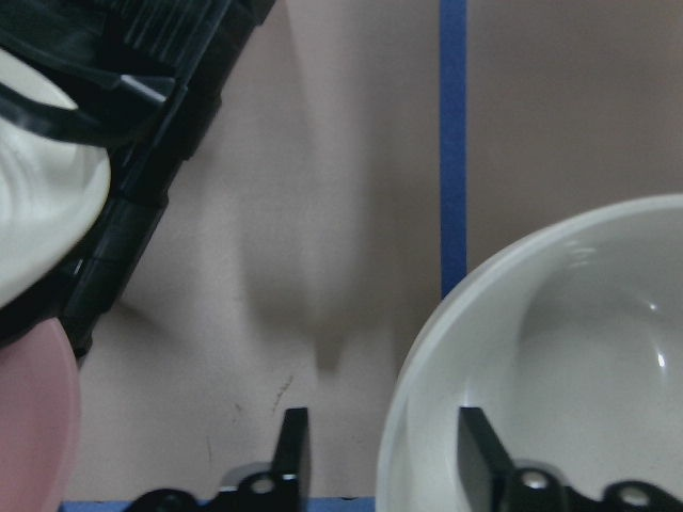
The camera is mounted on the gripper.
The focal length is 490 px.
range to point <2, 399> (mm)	164
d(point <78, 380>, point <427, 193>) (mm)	139
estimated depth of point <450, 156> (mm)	186
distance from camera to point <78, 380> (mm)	164
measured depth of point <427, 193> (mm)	188
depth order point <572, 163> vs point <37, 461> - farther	point <572, 163>
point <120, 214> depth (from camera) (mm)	172
